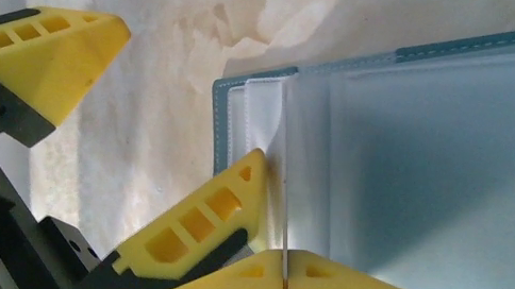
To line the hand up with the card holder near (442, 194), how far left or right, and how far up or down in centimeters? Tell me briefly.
Jog 4.0 centimeters right and 0.8 centimeters up.

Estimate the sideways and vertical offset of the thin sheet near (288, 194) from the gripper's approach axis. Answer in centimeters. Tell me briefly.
It's 0.2 centimeters right and 2.0 centimeters down.

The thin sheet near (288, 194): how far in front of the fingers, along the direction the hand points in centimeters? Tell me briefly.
5.5 centimeters.

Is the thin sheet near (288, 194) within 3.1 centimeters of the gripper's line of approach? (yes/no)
yes

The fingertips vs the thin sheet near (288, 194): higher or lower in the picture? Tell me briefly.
In the picture, the fingertips appear lower than the thin sheet near (288, 194).

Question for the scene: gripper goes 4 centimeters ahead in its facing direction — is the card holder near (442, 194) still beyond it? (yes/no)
no

